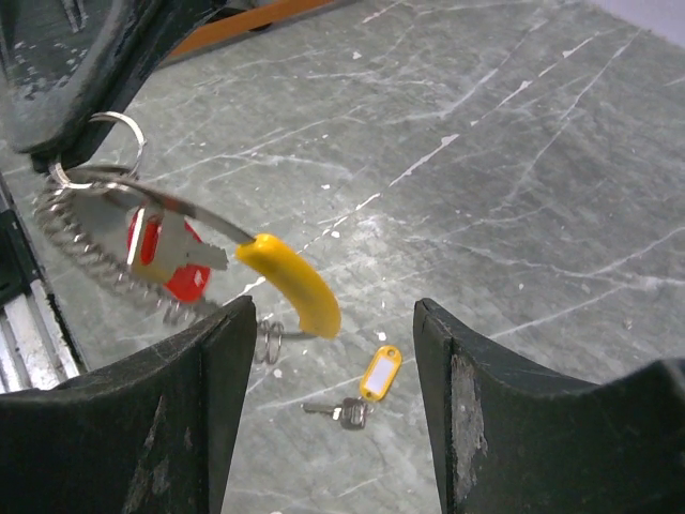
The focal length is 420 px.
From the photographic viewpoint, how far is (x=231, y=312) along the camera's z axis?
0.424 ft

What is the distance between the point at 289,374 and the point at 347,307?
0.076 metres

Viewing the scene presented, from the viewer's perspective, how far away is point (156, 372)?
8.4cm

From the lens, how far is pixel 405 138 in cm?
46.1

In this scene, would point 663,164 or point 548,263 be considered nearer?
point 548,263

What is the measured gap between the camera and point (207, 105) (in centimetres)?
51.7

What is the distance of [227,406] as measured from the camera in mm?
112

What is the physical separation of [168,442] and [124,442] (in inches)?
0.62

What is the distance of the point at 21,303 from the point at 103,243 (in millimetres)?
401

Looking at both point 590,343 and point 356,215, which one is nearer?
point 590,343

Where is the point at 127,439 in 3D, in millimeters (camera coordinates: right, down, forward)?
(-33, 28, 63)

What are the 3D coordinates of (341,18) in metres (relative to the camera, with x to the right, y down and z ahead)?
(-0.012, -0.318, 0.566)

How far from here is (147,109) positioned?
1.723 ft

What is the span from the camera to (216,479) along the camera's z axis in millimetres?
102

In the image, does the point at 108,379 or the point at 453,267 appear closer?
the point at 108,379

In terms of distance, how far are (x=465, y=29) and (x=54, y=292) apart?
561 millimetres

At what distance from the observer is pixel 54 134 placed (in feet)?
0.346

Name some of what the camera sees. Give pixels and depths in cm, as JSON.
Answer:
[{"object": "table", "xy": [557, 182], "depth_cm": 41.5}, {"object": "small yellow-tagged key", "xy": [343, 410], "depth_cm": 33.9}, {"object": "counter", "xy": [535, 161], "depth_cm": 42.9}]
